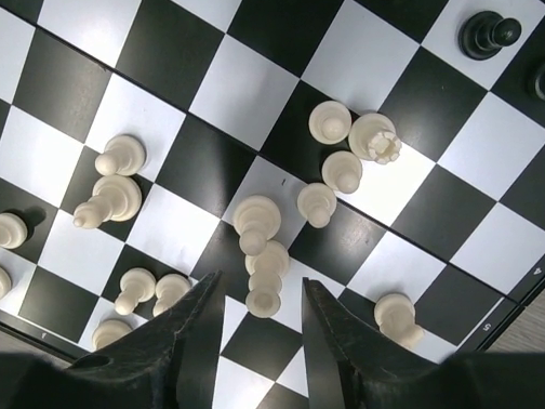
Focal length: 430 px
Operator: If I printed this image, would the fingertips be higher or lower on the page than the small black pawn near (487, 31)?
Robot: lower
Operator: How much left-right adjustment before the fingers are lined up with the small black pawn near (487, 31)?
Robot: right by 74 mm
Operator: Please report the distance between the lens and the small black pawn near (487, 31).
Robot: 137 mm
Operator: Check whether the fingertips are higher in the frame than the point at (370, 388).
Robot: yes
